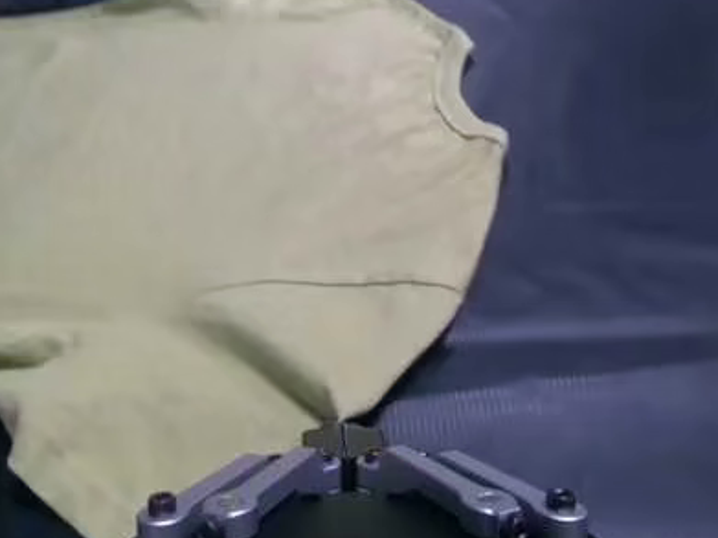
Pixel [63, 197] vs pixel [122, 447]: is the first one nearer the camera? Answer yes or no.
no
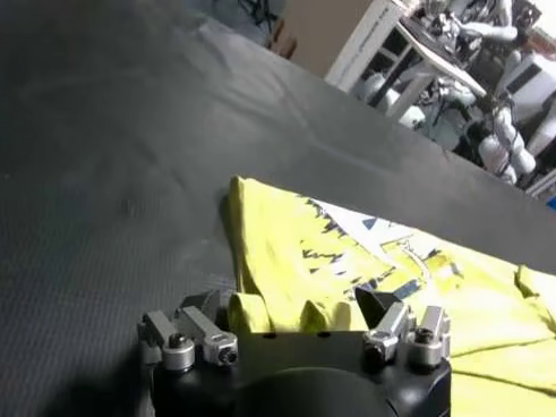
Pixel [459, 167] vs pixel [128, 75]: is the first one nearer the camera? Answer yes or no.
no
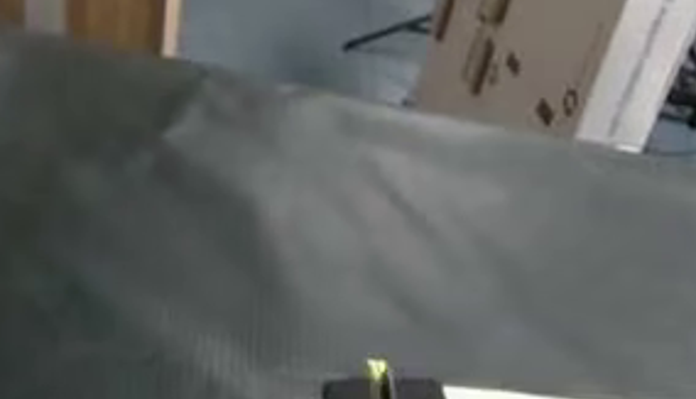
Pixel [280, 324] vs pixel [555, 113]: is the first one nearer the camera? Answer yes or no.
yes
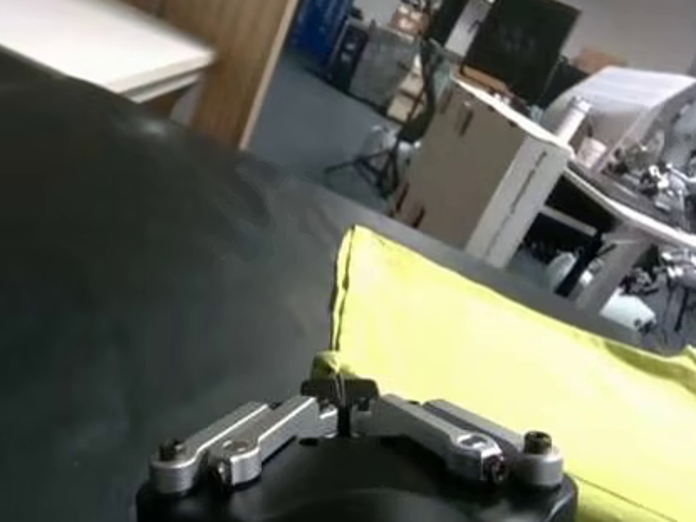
Pixel [495, 126] vs pixel [488, 363]: is the first one nearer the camera? Answer yes or no.
no
